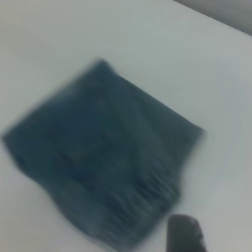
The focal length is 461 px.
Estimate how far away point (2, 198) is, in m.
0.650
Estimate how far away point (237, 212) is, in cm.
63.5
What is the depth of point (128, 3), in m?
0.846
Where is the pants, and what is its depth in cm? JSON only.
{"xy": [104, 152], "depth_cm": 67.6}
